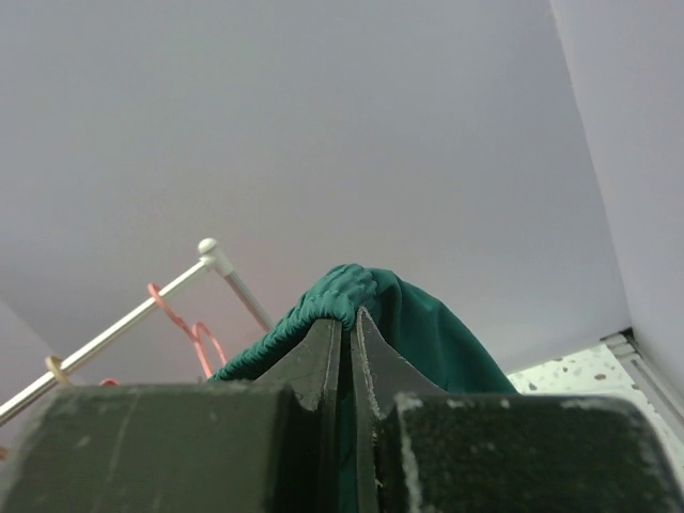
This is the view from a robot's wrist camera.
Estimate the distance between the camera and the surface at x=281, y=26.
0.658m
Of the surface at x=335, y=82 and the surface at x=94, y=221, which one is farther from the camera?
the surface at x=94, y=221
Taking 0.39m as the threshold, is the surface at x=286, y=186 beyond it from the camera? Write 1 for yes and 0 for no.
1
